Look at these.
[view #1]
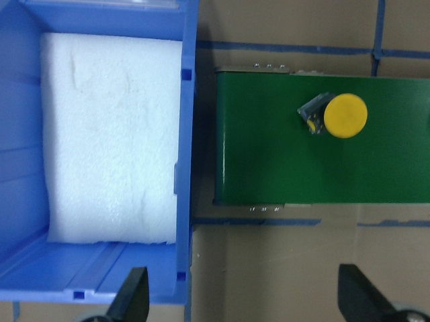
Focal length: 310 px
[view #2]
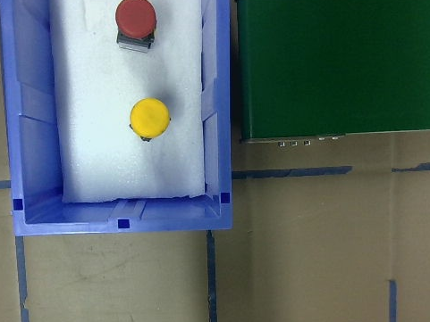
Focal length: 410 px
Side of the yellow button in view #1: right.
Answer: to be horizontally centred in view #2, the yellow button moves right.
